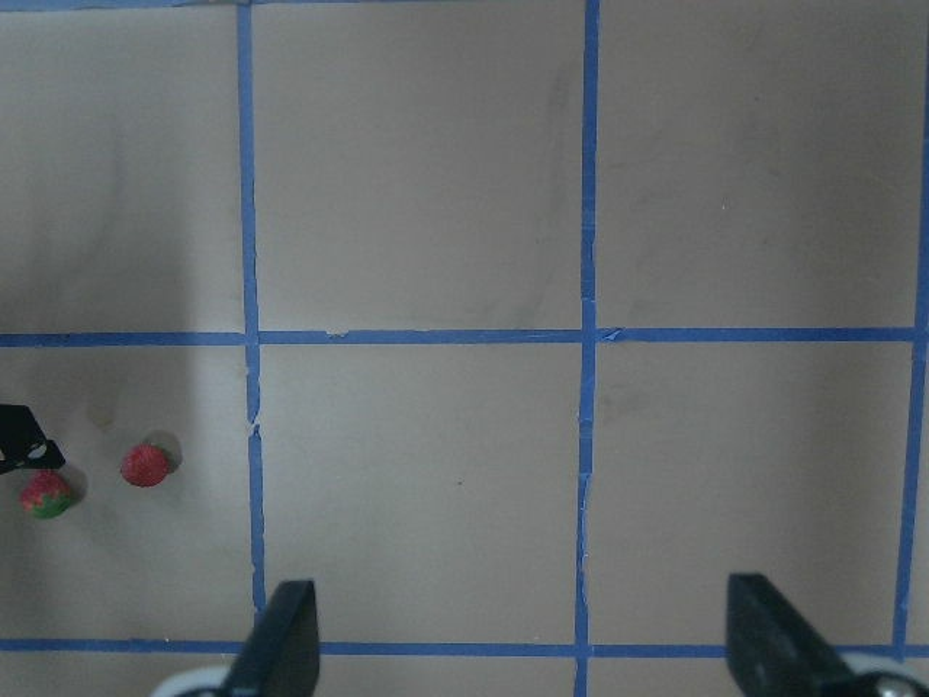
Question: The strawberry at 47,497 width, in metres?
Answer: 0.03

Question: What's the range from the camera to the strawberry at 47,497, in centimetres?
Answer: 48

